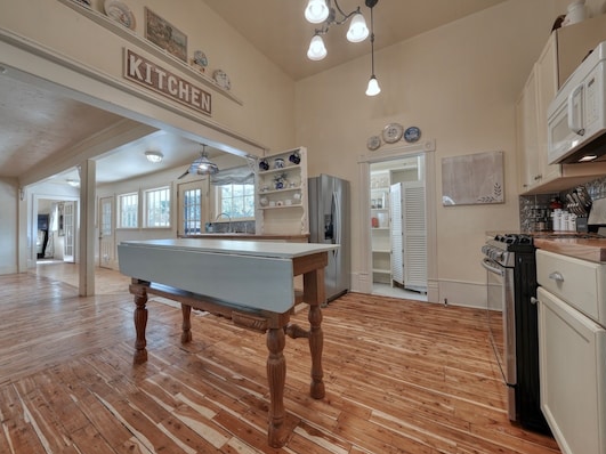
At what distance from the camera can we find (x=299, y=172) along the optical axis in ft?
11.3

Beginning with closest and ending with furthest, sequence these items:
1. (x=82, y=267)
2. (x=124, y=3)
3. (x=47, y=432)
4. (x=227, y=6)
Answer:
(x=47, y=432), (x=124, y=3), (x=227, y=6), (x=82, y=267)

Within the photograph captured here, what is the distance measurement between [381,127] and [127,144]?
341 cm

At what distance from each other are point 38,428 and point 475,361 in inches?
103

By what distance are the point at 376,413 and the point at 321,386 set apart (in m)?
0.31

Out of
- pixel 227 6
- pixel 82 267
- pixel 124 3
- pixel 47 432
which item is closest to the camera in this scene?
pixel 47 432

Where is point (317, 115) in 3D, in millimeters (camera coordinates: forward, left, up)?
(4006, -218, 1786)

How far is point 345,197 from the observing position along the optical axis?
359 cm

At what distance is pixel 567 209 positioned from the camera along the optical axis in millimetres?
2260

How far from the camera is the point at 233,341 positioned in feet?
7.02

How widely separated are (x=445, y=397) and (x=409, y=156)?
276 centimetres

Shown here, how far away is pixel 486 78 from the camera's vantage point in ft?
9.62

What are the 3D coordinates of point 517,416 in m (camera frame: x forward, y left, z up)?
(1.25, -1.02, -0.91)

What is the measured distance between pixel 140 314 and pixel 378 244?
394 cm

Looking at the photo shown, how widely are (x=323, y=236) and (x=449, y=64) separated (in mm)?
2605

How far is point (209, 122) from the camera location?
2621 millimetres

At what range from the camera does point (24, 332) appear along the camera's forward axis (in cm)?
229

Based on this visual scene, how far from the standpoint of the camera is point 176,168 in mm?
5281

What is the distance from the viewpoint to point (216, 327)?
243 cm

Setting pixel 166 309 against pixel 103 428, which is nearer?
pixel 103 428

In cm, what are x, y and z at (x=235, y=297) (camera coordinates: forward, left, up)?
(127, 35, -36)

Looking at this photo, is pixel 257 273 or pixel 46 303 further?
pixel 46 303

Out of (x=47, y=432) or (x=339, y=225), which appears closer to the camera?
(x=47, y=432)
